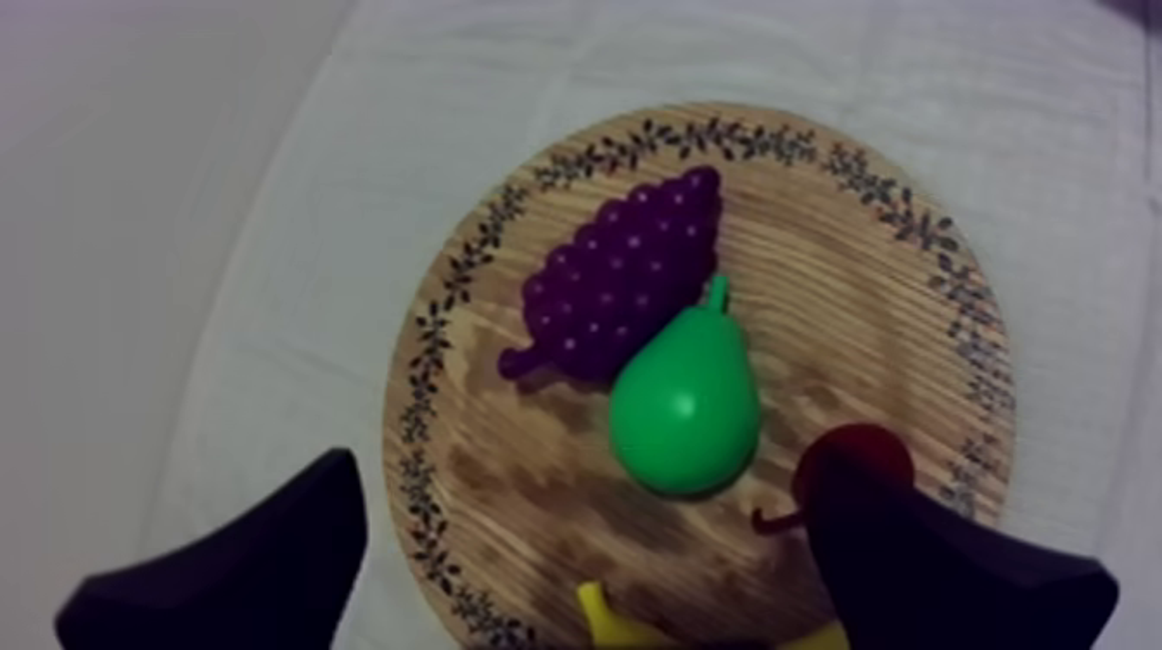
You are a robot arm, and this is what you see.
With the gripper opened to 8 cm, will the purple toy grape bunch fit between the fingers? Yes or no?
yes
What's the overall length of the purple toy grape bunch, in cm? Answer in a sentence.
From one end to the other, the purple toy grape bunch is roughly 13.7 cm.
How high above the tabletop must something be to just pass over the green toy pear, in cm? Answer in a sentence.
The top of the green toy pear is 6.0 cm above the tabletop.
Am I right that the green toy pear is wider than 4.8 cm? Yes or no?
yes
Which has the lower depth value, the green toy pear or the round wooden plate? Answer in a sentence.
Between the green toy pear and the round wooden plate, the one closer to the camera is the green toy pear.
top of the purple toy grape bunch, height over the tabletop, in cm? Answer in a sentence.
Measured up from the tabletop, the highest point of the purple toy grape bunch is at 5.4 cm.
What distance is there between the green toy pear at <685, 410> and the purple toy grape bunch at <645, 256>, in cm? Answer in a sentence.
distance from the green toy pear at <685, 410> to the purple toy grape bunch at <645, 256> is roughly 7.7 cm
